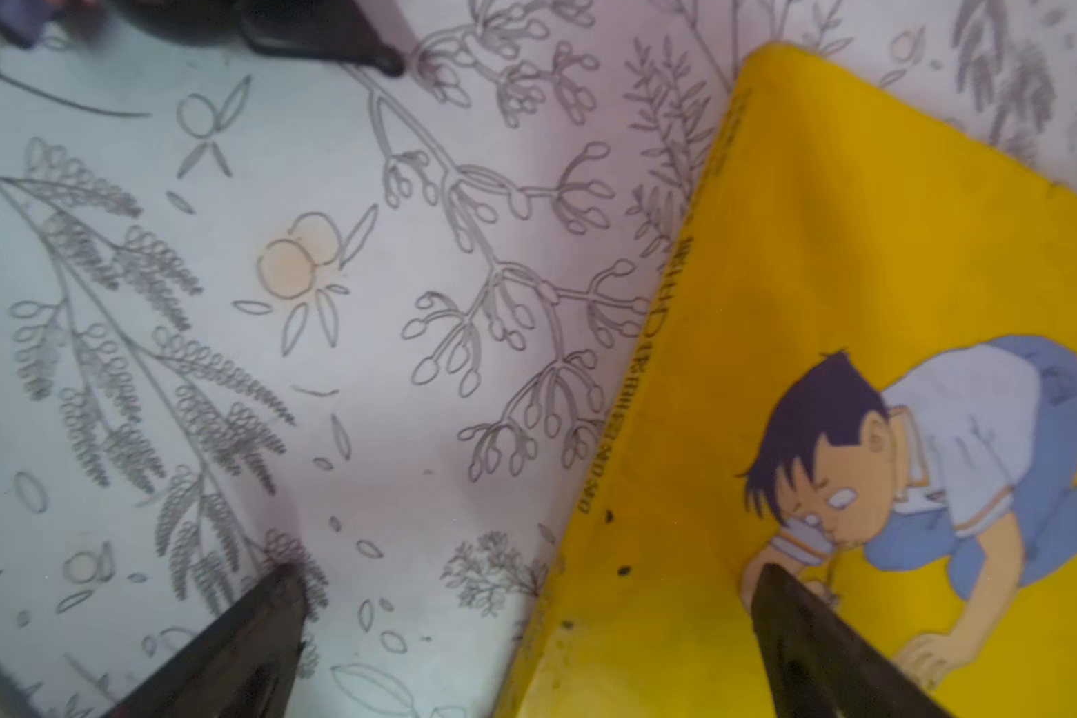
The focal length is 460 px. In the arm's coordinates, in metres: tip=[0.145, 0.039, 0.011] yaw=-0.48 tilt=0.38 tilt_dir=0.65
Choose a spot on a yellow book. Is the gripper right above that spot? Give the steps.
Yellow book: pixel (911, 411)
Where the gripper would land: (519, 558)
Offset right in the image ≈ 0.085 m
Offset up in the image ≈ 0.032 m
Image right, in the arm's axes = (cos(yaw), sin(yaw)) = (cos(-0.48), sin(-0.48)) = (0.887, -0.462)
Image up, in the arm's axes = (-sin(yaw), cos(yaw)) = (0.462, 0.887)
Move = offset right × image right + offset up × image up = 0.085 × (0.887, -0.462) + 0.032 × (0.462, 0.887) = (0.090, -0.011) m
Target = tip + move = (0.145, 0.039) + (0.090, -0.011) = (0.235, 0.028) m
Distance to move = √(0.090² + (-0.011)²) = 0.091 m
Lined up (within 0.02 m)? 0.091 ≥ 0.02, so no
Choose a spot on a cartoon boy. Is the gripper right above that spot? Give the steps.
Cartoon boy: pixel (934, 469)
Where the gripper would land: (519, 558)
Offset right in the image ≈ 0.090 m
Offset up in the image ≈ 0.020 m
Image right, in the arm's axes = (cos(yaw), sin(yaw)) = (cos(-0.48), sin(-0.48)) = (0.887, -0.462)
Image up, in the arm's axes = (-sin(yaw), cos(yaw)) = (0.462, 0.887)
Move = offset right × image right + offset up × image up = 0.090 × (0.887, -0.462) + 0.020 × (0.462, 0.887) = (0.089, -0.024) m
Target = tip + move = (0.145, 0.039) + (0.089, -0.024) = (0.234, 0.015) m
Distance to move = √(0.089² + (-0.024)²) = 0.092 m
Lined up (within 0.02 m)? 0.092 ≥ 0.02, so no
